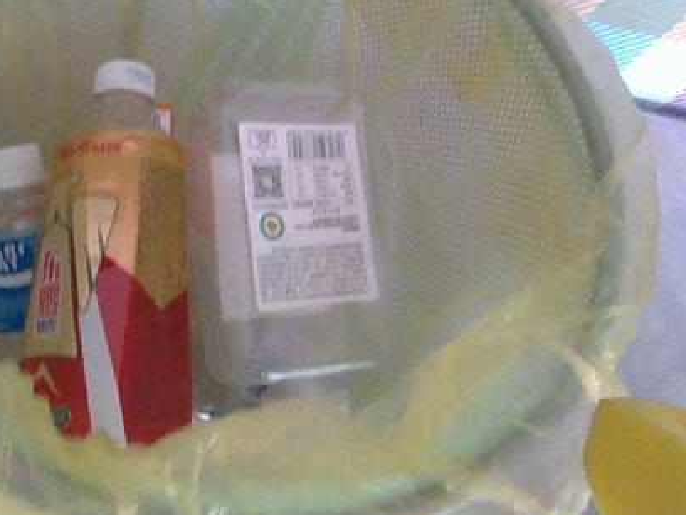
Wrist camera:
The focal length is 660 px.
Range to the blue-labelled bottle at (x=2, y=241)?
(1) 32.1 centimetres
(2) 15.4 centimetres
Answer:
1
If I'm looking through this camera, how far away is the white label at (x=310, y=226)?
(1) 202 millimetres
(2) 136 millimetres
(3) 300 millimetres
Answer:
3
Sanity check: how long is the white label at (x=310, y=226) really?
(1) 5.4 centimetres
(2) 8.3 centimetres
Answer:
2
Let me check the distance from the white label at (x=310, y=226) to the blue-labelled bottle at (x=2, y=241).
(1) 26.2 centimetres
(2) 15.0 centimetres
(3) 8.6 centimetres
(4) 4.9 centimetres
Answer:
2
